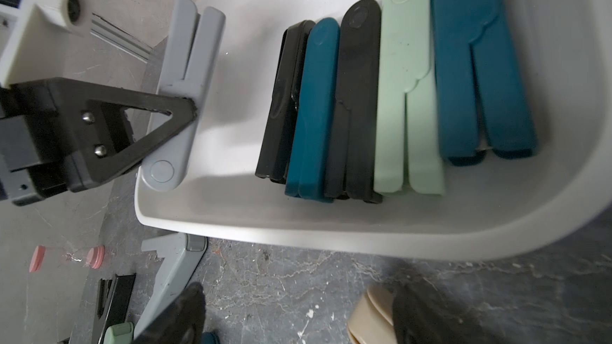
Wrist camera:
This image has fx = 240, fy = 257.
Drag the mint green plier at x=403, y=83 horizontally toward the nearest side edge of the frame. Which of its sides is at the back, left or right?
Left
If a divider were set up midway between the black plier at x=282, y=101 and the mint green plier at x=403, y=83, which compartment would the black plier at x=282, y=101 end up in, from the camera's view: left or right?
Left
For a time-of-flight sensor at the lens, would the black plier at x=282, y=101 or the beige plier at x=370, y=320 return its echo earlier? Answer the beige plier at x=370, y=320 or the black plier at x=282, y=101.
The beige plier
